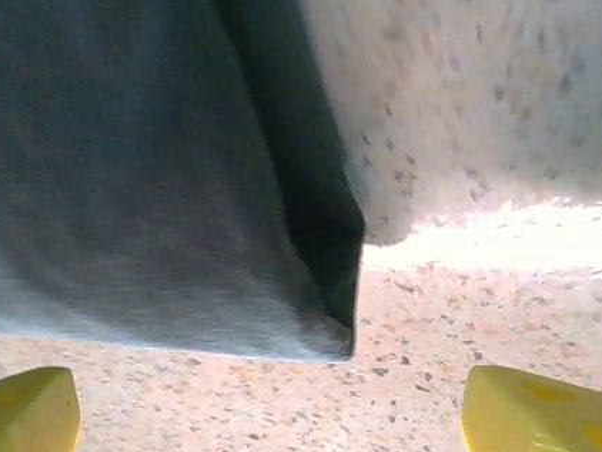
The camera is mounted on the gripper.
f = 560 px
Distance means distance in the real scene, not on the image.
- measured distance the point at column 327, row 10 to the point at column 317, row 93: 0.7 inches
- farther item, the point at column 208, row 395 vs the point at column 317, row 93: the point at column 208, row 395
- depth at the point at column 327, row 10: 4.3 inches
